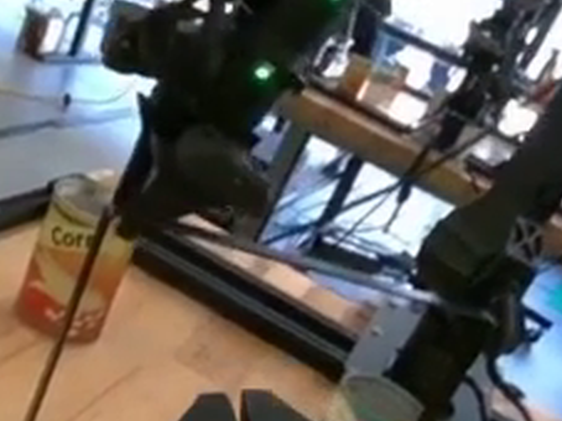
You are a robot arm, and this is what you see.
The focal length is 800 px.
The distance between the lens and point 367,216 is 3.41 metres.
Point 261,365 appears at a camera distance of 0.65 metres.
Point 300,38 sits 0.45 metres from the camera.
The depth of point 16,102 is 3.80 metres.
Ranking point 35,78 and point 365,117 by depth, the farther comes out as point 35,78.
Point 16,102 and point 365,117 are 2.30 metres apart.
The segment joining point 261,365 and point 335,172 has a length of 2.56 metres.
